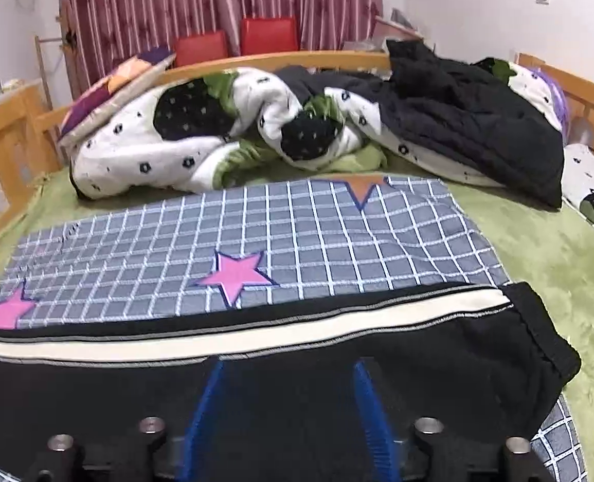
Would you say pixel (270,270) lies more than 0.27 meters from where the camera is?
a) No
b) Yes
b
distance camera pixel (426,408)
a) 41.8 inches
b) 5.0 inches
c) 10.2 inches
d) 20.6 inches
c
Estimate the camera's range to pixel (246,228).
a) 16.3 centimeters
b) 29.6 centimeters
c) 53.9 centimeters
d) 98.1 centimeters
c
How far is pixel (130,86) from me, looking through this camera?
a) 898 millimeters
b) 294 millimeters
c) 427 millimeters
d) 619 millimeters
d
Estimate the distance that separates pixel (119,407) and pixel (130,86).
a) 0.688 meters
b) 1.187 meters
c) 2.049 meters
a
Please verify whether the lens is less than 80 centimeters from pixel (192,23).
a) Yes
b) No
b
